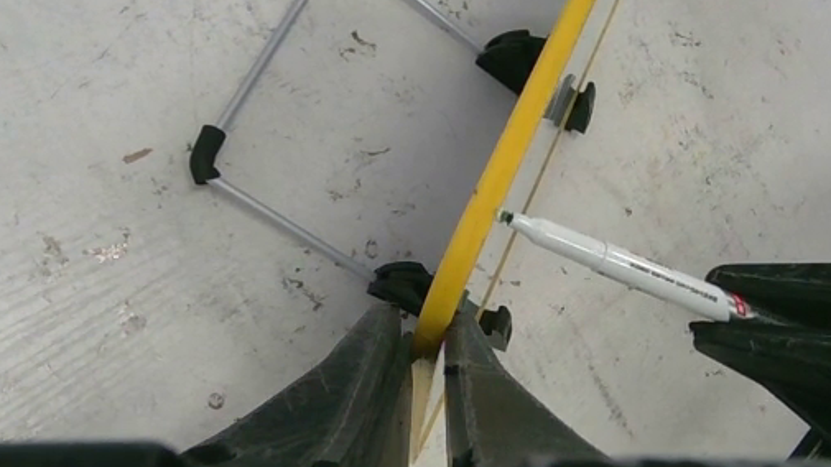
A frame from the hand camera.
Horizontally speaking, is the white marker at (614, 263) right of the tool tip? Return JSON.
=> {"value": true}
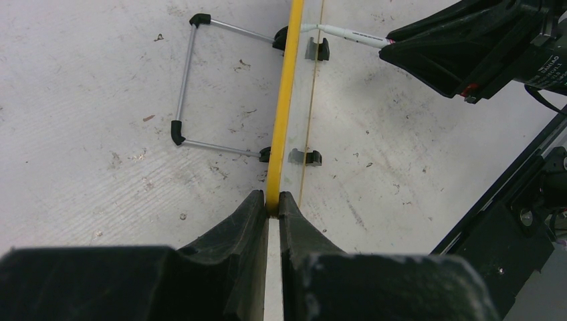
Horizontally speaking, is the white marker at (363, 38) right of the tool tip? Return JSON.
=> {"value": true}
